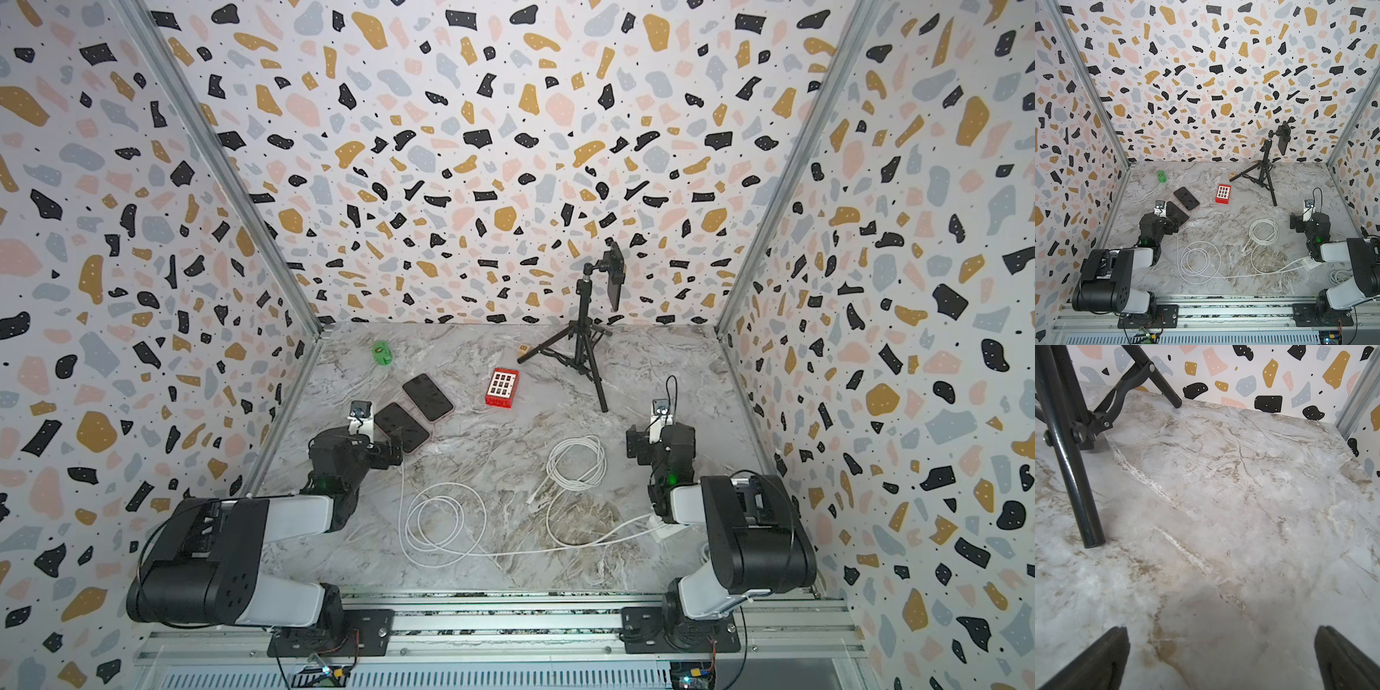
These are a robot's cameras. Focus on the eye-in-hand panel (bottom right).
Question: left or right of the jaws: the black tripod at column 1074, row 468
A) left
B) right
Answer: A

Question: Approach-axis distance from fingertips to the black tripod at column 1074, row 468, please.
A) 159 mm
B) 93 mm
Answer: B

